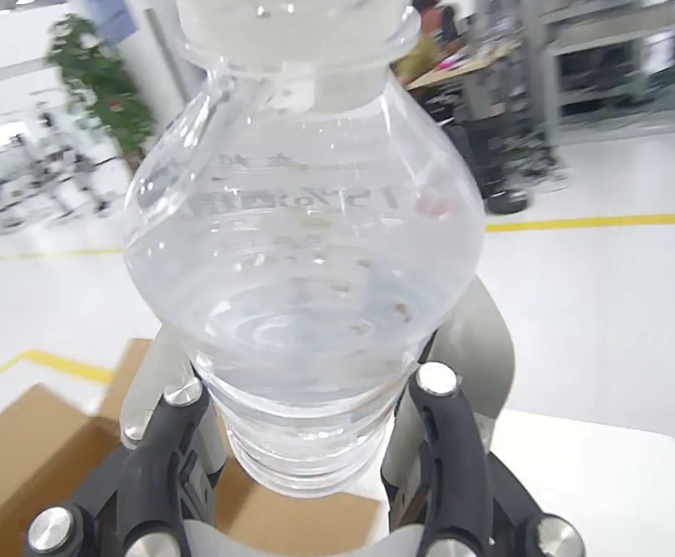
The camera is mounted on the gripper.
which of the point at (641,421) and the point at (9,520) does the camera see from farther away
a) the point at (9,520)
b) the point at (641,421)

b)

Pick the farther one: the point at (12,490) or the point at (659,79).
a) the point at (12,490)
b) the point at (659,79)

b)

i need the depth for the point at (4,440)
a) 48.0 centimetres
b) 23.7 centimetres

a)

